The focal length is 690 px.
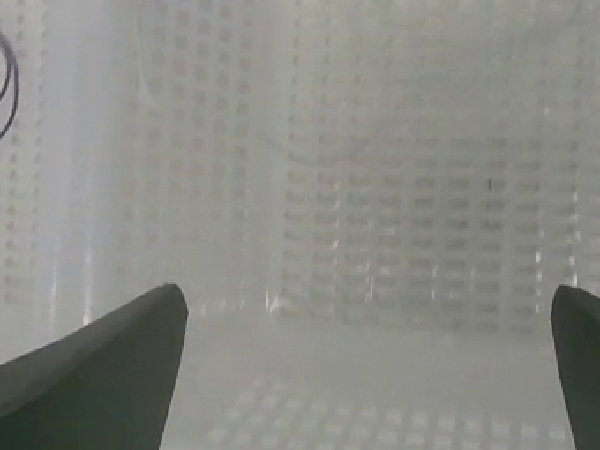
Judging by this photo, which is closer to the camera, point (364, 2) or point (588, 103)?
point (588, 103)

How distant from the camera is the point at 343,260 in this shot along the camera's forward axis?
332mm

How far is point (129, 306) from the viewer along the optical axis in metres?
0.135

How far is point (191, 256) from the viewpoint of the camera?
30.8 cm

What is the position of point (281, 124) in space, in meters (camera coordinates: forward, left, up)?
(0.341, 0.008, 0.049)

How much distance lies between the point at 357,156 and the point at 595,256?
0.392 ft

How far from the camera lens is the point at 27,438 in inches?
3.49

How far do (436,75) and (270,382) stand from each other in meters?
0.160

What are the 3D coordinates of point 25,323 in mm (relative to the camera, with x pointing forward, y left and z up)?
(387, 147, -54)

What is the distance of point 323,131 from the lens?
1.101 ft

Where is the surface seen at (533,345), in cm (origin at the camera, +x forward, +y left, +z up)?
(30.5, -10.7, -5.5)

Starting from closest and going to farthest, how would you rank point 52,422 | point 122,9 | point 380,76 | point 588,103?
point 52,422, point 122,9, point 588,103, point 380,76

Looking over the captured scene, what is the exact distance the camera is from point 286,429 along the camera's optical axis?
26.6 cm

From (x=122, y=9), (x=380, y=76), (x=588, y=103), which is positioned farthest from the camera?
(x=380, y=76)

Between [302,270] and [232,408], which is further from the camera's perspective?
[302,270]

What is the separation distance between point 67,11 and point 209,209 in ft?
0.326

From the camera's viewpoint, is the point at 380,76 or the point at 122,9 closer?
the point at 122,9

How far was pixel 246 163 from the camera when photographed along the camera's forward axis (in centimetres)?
33.2

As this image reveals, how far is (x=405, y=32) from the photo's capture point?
32.5 centimetres

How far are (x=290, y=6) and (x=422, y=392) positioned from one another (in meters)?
0.199

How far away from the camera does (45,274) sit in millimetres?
266

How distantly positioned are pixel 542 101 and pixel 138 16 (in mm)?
178

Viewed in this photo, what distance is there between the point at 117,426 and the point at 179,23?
0.706 ft
